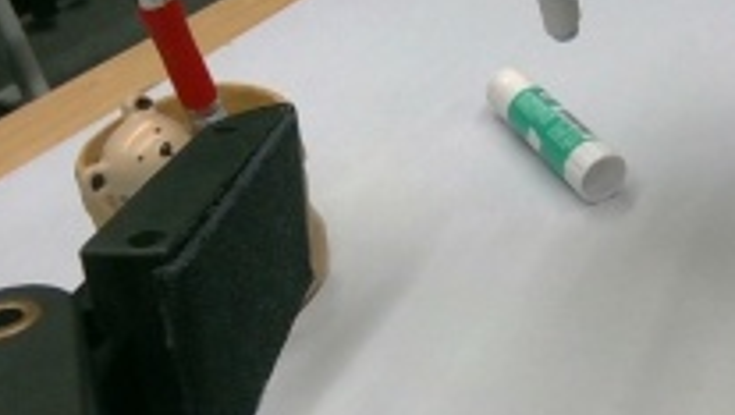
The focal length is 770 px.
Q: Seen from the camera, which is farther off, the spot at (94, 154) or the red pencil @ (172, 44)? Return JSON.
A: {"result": "spot at (94, 154)"}
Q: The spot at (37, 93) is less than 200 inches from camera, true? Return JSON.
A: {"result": true}
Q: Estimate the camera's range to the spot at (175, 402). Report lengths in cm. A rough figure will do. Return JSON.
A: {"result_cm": 8}
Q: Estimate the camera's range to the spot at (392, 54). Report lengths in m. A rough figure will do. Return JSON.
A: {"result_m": 0.49}
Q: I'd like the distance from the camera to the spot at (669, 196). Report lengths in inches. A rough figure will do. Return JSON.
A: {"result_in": 13}
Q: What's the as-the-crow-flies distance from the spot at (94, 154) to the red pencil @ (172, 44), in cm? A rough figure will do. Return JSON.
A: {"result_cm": 8}
